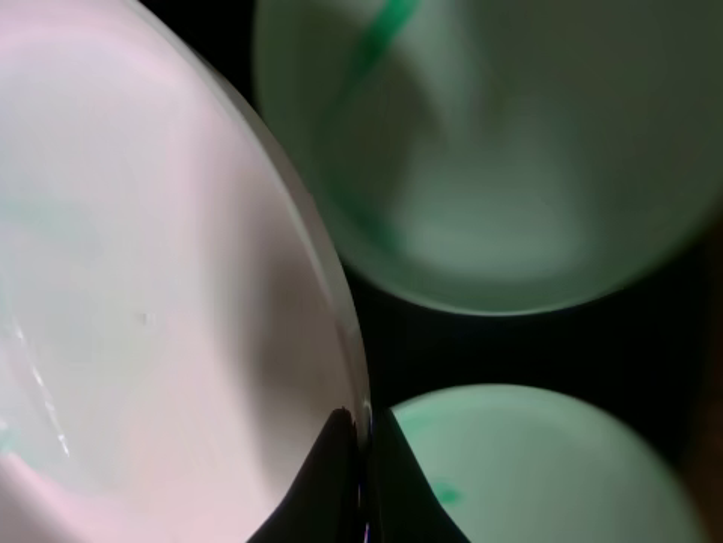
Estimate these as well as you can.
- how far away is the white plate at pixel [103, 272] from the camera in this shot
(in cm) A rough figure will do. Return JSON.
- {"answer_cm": 10}
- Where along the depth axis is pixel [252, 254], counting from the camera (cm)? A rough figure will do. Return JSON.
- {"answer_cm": 9}
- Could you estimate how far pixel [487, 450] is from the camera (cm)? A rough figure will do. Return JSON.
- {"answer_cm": 22}
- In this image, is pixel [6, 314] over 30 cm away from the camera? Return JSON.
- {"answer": false}
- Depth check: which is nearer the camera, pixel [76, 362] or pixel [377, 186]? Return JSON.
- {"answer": "pixel [76, 362]"}
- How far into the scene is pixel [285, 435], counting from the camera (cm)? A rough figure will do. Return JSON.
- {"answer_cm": 10}
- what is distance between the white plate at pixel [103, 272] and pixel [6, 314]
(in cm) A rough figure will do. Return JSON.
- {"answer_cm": 4}
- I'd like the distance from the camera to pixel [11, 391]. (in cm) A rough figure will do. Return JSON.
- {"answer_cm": 12}
